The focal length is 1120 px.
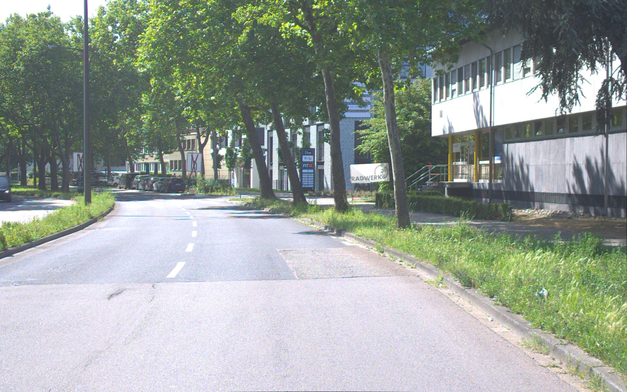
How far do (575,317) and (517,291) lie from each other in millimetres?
2050

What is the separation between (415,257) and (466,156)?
187ft

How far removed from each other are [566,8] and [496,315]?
15.9m

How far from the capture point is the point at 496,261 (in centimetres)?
1494

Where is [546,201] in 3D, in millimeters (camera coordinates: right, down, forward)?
(10191, 402, 48435)

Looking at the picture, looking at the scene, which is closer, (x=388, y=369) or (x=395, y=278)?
(x=388, y=369)

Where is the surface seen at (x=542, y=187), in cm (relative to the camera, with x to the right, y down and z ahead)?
(1008, -21, 4876)

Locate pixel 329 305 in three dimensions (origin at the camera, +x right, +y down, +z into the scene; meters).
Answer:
(0.21, 1.27, 12.57)

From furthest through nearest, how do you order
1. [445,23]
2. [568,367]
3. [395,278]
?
[445,23] → [395,278] → [568,367]

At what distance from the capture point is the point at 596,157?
42151 millimetres

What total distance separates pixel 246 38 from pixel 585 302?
38478mm

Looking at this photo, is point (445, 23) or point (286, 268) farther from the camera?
point (445, 23)

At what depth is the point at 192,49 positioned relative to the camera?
148ft

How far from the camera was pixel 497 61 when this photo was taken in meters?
54.6

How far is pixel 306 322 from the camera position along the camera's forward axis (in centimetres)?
1121

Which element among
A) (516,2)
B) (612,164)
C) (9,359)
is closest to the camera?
(9,359)

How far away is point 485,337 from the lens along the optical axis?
999 cm

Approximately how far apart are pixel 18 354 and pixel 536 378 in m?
4.28

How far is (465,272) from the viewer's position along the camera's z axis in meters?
13.5

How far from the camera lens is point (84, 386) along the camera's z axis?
26.2 feet

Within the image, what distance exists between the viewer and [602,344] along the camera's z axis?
837 centimetres

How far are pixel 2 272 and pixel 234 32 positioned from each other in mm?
28455

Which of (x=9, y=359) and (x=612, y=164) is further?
(x=612, y=164)
